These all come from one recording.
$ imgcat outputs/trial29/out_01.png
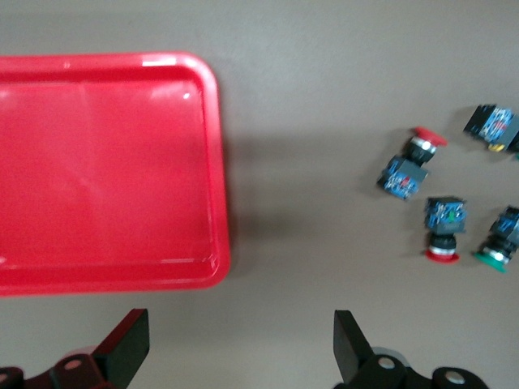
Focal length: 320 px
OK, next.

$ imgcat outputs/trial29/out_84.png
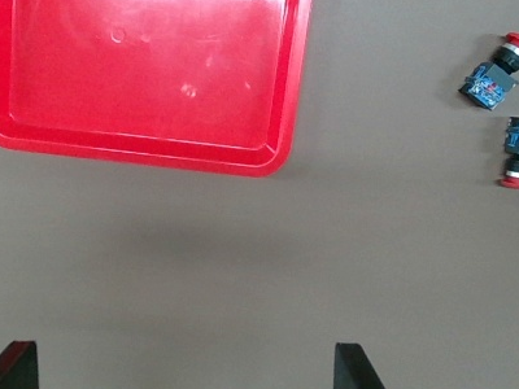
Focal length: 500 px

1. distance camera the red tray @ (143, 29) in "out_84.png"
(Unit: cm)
52
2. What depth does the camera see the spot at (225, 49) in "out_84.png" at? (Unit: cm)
53
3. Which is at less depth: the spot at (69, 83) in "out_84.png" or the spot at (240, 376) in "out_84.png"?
spot at (69, 83) in "out_84.png"
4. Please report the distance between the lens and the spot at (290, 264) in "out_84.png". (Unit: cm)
60
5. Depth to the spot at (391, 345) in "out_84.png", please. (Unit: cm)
64
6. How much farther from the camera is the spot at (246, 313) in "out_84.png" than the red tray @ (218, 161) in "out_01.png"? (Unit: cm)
28
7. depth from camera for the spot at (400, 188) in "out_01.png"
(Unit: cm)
35
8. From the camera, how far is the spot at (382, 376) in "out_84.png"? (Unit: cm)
65
